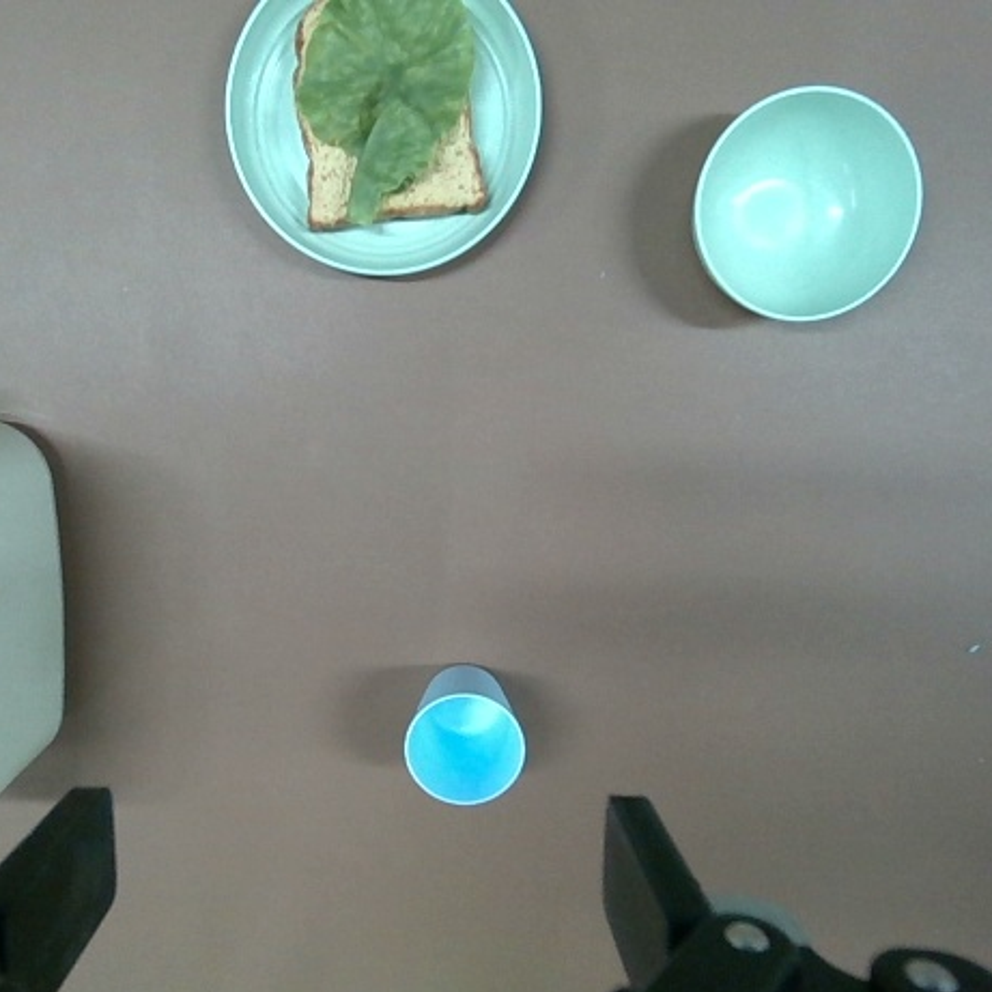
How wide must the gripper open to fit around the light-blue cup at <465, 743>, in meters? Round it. 0.08 meters
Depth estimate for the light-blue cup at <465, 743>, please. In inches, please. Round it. 23 inches
